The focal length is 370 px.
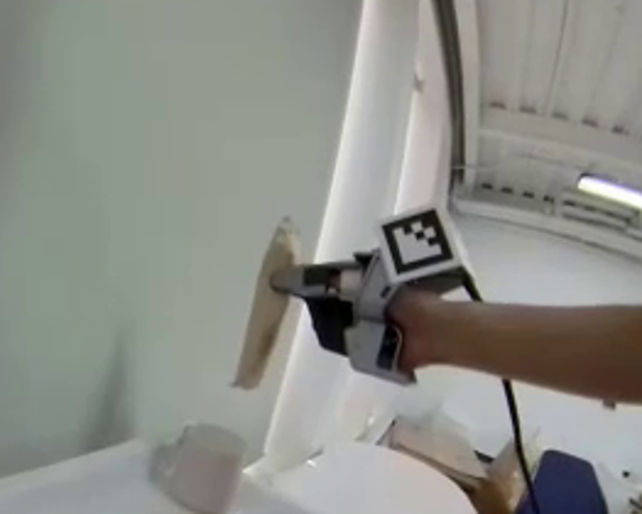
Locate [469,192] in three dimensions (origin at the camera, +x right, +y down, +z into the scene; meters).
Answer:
(1.602, -0.712, 4.331)

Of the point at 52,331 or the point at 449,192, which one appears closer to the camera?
the point at 52,331

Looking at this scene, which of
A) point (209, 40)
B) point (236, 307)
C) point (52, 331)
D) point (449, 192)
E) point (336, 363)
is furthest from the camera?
point (449, 192)

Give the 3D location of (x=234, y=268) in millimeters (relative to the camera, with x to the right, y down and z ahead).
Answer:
(-191, 21, 833)

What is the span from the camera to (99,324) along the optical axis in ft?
1.549

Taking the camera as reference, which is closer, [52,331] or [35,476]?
[35,476]

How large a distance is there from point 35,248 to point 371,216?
1143mm

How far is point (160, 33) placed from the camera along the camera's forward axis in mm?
527

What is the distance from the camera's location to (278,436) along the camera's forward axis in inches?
50.15

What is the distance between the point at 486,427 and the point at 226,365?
3.931m

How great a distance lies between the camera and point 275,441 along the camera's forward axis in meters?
1.273

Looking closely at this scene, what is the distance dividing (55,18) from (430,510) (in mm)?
1463

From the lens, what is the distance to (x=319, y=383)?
1294mm

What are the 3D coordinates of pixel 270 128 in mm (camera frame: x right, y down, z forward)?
(-105, -307, 906)

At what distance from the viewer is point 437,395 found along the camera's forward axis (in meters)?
4.050

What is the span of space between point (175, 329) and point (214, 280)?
0.147m

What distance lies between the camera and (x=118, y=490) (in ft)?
1.057

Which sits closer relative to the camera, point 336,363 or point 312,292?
point 312,292

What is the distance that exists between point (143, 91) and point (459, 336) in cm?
51.5

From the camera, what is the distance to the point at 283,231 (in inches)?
17.25

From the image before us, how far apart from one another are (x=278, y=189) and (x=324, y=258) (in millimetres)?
442

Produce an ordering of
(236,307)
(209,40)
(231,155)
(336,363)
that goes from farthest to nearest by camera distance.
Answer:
(336,363) → (236,307) → (231,155) → (209,40)

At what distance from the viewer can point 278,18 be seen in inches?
34.57
